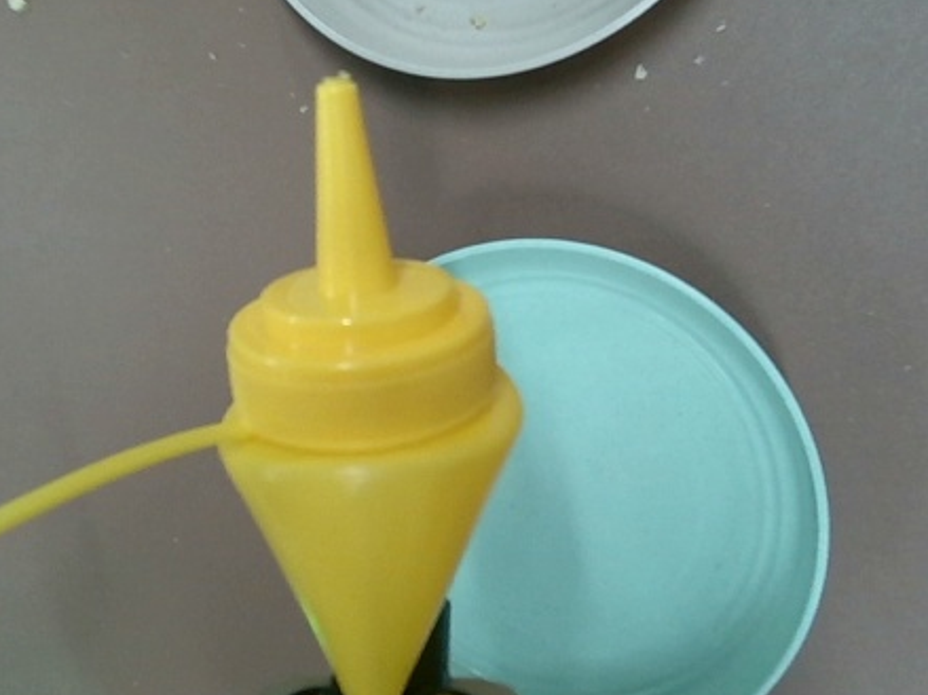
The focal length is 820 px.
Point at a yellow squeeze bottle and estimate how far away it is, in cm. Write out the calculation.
Pixel: (373, 421)
Edge pixels: (250, 507), (519, 405)
Size in pixels = √((519 - 250)² + (507 - 405)²) = 288 px
Actual size ≈ 3.8 cm
Depth = focal length × actual size / size in pixels = 820 × 3.8 / 288 = 10.8 cm
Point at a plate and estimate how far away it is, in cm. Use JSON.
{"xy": [447, 17], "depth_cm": 29.1}
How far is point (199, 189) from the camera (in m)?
0.354
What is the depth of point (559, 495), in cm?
31.4
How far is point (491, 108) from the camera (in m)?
0.305
